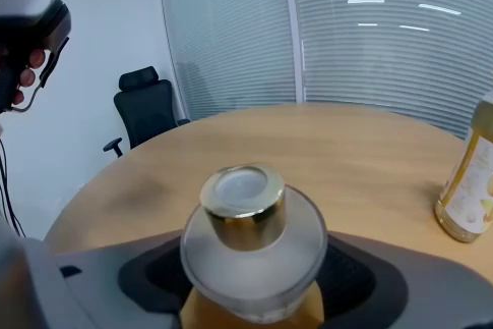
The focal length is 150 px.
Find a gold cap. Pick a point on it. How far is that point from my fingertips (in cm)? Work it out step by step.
Where the fingertips would meet: at (244, 227), depth ≈ 10.7 cm
Gold cap: at (243, 199), depth ≈ 5.5 cm
Ahead = object depth - fingertip depth = 5.5 - 10.7 = -5.2 cm
Right of the fingertips ≈ 0.3 cm
Down from the fingertips ≈ -3.7 cm
Total distance = sqrt(ahead^2 + right^2 + down^2) = sqrt((-5.2)^2 + 0.3^2 + (-3.7)^2) = 6.4 cm
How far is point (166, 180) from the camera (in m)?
0.239
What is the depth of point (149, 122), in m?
1.145
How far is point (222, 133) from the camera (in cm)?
41.2
